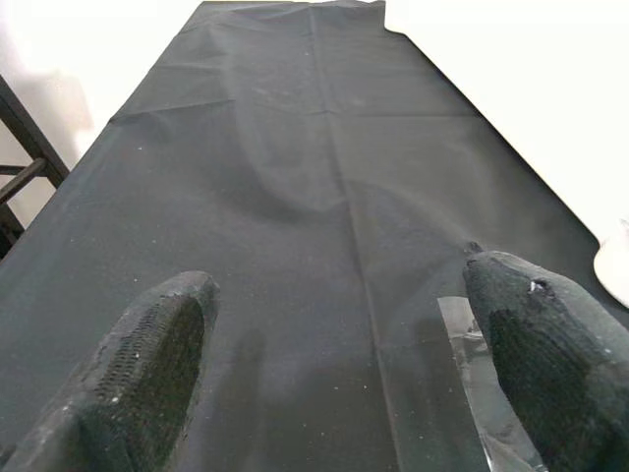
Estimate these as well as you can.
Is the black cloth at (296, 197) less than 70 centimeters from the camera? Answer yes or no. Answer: yes
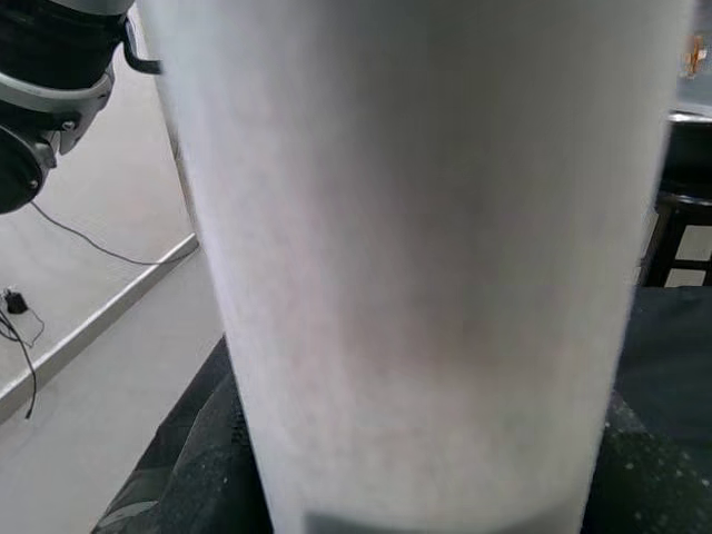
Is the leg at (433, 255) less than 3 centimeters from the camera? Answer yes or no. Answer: no
